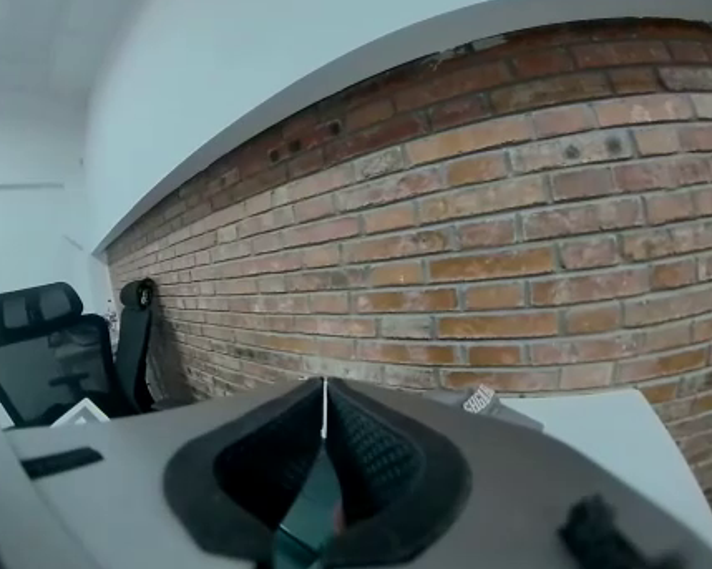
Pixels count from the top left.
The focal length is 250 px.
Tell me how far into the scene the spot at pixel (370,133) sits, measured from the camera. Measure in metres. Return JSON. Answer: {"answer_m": 0.48}
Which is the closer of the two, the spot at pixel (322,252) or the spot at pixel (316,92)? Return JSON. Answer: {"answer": "spot at pixel (316,92)"}
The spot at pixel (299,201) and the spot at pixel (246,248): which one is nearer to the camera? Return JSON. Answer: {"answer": "spot at pixel (299,201)"}
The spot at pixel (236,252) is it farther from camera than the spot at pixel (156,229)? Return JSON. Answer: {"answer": false}
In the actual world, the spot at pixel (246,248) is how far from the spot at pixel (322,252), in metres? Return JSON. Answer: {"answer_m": 0.28}
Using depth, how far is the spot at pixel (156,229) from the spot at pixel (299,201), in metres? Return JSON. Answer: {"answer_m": 0.95}
